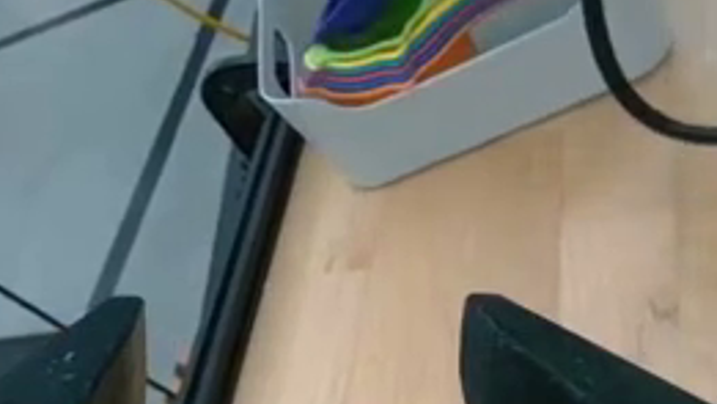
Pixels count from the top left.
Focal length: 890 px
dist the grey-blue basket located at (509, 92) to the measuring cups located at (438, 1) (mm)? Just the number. 57
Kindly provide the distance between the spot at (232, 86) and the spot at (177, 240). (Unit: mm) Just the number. 1395
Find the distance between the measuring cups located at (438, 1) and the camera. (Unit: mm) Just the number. 454
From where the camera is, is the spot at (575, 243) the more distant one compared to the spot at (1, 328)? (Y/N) N
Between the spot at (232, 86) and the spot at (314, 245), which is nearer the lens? spot at (314, 245)
